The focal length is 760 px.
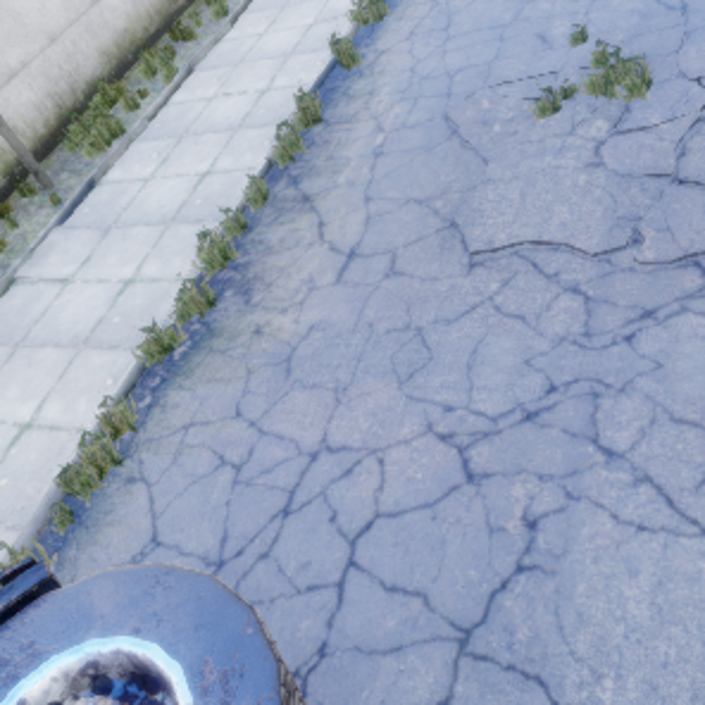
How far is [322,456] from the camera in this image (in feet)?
21.0

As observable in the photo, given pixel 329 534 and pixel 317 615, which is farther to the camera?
pixel 329 534

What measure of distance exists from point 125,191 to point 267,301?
4.01 m

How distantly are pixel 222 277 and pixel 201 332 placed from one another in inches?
31.2

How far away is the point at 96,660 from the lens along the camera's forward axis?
9.11 feet

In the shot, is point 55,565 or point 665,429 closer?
point 665,429

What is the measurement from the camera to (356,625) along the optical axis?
5.41 m

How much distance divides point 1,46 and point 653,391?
11.0m

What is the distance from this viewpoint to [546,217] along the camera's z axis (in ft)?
23.3

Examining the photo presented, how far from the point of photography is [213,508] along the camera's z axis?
6.49 meters

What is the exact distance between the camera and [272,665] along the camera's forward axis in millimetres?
2564

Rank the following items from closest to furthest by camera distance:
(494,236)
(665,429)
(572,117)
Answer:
(665,429), (494,236), (572,117)

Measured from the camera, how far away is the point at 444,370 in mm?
6483

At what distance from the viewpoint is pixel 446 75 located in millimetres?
9626

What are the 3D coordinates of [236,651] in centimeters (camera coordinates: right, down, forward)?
(-36, 92, 262)

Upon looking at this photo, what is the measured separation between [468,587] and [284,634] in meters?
1.30

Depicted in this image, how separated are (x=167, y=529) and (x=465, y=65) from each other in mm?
6740

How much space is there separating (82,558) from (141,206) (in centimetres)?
513

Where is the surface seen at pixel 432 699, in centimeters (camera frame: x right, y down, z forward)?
(50, 202, 493)

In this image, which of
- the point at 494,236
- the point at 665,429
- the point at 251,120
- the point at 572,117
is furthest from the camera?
the point at 251,120

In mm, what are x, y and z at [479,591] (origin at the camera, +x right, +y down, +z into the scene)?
(843, 1507, 5216)

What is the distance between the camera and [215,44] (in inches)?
520

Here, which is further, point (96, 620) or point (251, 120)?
point (251, 120)
